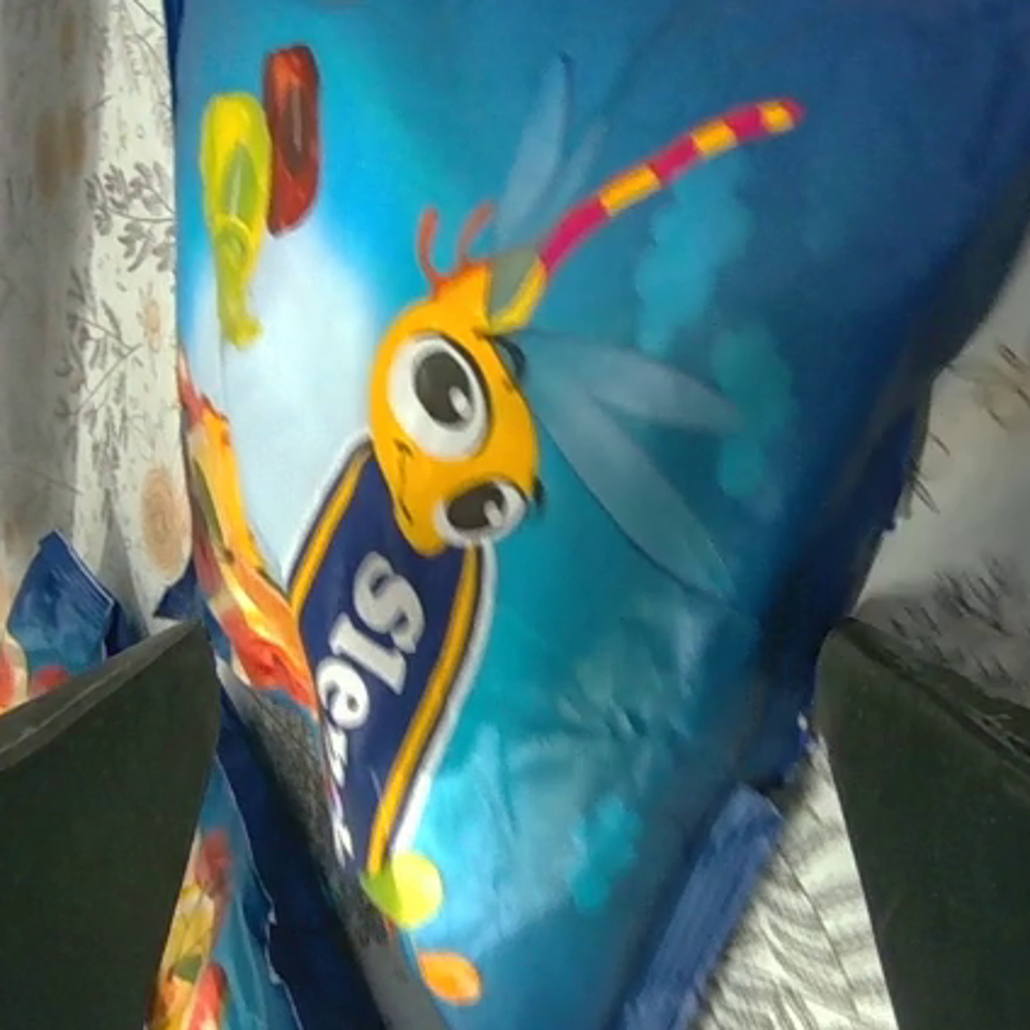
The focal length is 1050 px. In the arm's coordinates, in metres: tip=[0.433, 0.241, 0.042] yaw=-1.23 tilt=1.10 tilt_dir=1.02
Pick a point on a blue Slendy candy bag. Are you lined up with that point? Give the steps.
Blue Slendy candy bag: at (608, 197)
Spot straight below the gripper: (516, 641)
Error right in the image ≈ 0.014 m
Error up in the image ≈ 0.061 m
Image right, in the arm's axes = (cos(yaw), sin(yaw)) = (cos(-1.23), sin(-1.23)) = (0.334, -0.942)
Image up, in the arm's axes = (-sin(yaw), cos(yaw)) = (0.942, 0.334)
Move = error right * image right + error up * image up = 0.014 * (0.334, -0.942) + 0.061 * (0.942, 0.334) = (0.062, 0.007) m
Goal = tip + move = (0.433, 0.241) + (0.062, 0.007) = (0.495, 0.248) m
Length of the move = sqrt(0.062^2 + 0.007^2) = 0.062 m
Lined up (within 0.02 m)? 0.062 >= 0.02, so no
